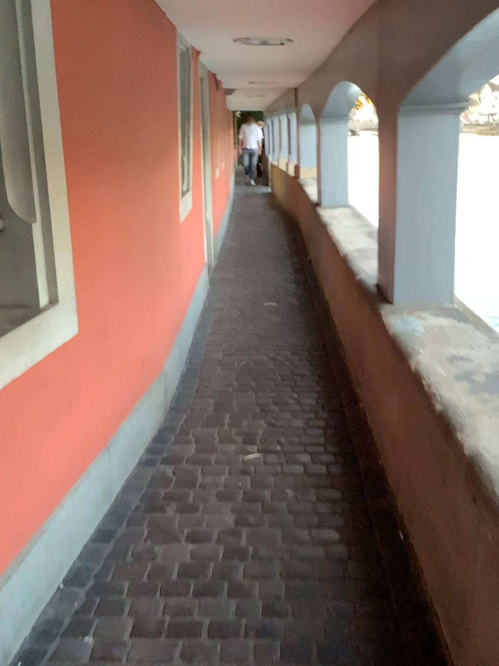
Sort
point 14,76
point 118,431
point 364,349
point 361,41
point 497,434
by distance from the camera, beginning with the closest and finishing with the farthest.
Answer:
point 497,434 < point 14,76 < point 118,431 < point 364,349 < point 361,41

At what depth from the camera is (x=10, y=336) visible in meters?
1.87

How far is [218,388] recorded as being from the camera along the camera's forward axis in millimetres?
3722

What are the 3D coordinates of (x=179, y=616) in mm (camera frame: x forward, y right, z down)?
(2067, -202, 823)

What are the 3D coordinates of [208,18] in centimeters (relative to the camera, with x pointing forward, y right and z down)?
(348, -21, -162)

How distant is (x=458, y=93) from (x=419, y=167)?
44 centimetres

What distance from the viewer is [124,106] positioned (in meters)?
2.63

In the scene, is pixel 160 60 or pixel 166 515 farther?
pixel 160 60

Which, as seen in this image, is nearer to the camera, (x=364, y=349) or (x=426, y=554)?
(x=426, y=554)

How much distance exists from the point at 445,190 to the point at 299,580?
1.70 m

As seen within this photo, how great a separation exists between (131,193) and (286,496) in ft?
4.38

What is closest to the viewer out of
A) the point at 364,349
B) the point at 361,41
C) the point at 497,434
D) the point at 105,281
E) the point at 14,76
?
the point at 497,434

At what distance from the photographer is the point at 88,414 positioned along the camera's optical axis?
2444 mm

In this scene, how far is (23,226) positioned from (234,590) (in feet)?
4.17

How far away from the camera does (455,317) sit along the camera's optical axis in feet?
9.17

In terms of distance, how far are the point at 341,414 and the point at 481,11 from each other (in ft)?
7.00

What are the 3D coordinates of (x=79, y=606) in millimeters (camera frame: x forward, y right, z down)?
(2114, -505, 810)

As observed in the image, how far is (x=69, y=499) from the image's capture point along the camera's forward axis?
229cm

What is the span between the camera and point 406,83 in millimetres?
2599

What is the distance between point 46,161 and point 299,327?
2.90m

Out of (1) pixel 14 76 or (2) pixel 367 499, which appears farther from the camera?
(2) pixel 367 499

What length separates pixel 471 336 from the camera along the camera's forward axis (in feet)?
8.30

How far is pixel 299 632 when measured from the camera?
1.98 meters
